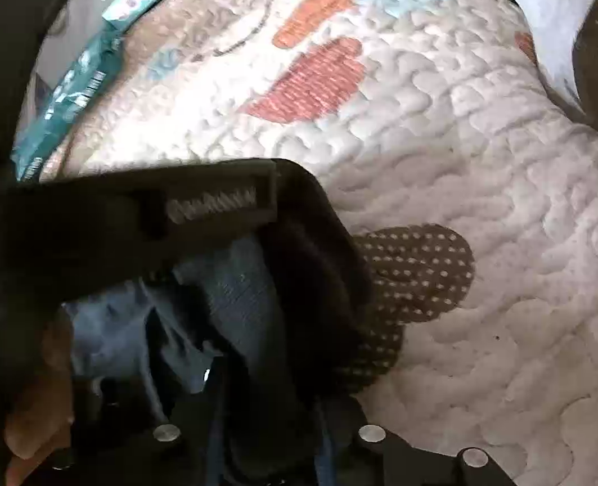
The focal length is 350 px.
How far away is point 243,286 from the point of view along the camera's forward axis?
111 mm

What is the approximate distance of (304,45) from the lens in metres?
0.246

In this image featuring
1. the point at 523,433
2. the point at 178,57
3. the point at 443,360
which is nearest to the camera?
the point at 523,433

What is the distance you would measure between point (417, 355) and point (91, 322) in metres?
0.200

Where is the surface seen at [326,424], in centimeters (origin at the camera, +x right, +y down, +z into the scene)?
(0.8, 4.7, 8.2)

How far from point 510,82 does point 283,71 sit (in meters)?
0.163

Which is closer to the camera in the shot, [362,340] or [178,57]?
[362,340]

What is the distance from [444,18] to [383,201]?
0.155 meters

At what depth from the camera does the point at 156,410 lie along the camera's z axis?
0.459ft

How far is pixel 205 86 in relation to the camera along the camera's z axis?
308 mm

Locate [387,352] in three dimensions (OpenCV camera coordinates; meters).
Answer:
(0.034, 0.040, 0.123)

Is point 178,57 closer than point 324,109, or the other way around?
point 324,109

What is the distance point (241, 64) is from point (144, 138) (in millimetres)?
134

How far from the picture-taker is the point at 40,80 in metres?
0.599

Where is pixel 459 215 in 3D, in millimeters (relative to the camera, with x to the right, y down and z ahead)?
(66, -12, 132)

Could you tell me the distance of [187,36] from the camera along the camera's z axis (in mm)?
408

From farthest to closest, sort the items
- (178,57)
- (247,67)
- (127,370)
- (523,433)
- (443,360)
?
(178,57) → (247,67) → (127,370) → (443,360) → (523,433)

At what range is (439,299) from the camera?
121mm

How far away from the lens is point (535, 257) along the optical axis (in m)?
0.107

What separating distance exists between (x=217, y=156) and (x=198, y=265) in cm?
14.5

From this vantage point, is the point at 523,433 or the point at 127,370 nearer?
the point at 523,433

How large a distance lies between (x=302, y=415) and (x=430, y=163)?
0.120m

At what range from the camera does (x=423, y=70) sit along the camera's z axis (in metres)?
0.175
